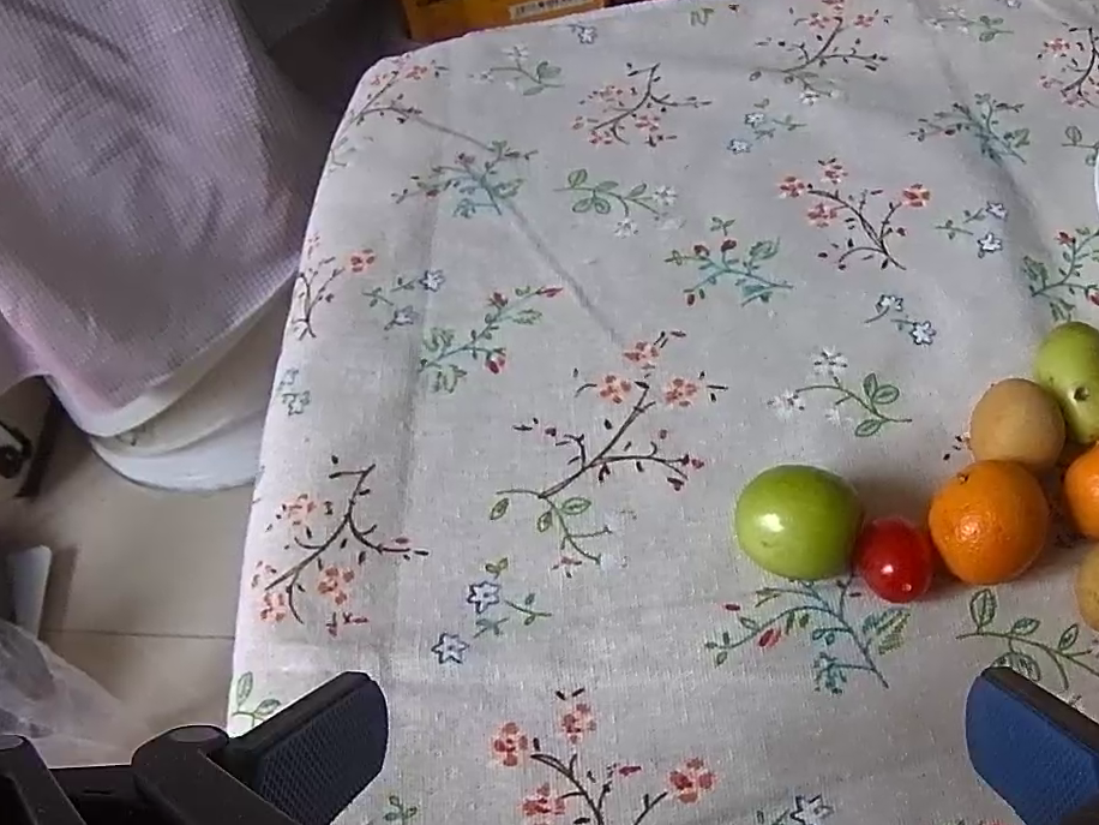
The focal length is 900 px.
<question>Given that the green fruit at pixel x=799, y=520 won't move, must the cloth at pixel x=632, y=259 go left or right to reach it?</question>
<answer>Right.</answer>
<question>With respect to the picture, does the green fruit at pixel x=799, y=520 head down or up to reach the cloth at pixel x=632, y=259?</question>
<answer>Up.</answer>
<question>Is the width of the green fruit at pixel x=799, y=520 smaller than 5 centimeters?</question>
<answer>Yes.</answer>
